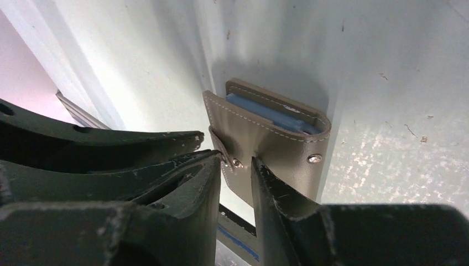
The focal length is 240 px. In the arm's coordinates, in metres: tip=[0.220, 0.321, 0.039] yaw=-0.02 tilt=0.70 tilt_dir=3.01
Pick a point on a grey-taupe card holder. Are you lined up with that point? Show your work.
Grey-taupe card holder: pixel (246, 135)
Going straight down, the gripper lands at: (243, 154)
Gap right in the picture ≈ 0.002 m
Gap up in the picture ≈ 0.019 m
Picture right, in the arm's axes = (cos(yaw), sin(yaw)) = (cos(-0.02), sin(-0.02)) = (1.000, -0.020)
Picture up, in the arm's axes = (-sin(yaw), cos(yaw)) = (0.020, 1.000)
Move = gap right · picture right + gap up · picture up = 0.002 · (1.000, -0.020) + 0.019 · (0.020, 1.000) = (0.002, 0.019) m
New position = tip + move = (0.220, 0.321) + (0.002, 0.019) = (0.222, 0.340) m
Distance to move = √(0.002² + 0.019²) = 0.019 m
Lined up (within 0.02 m)? 0.019 < 0.02, so yes
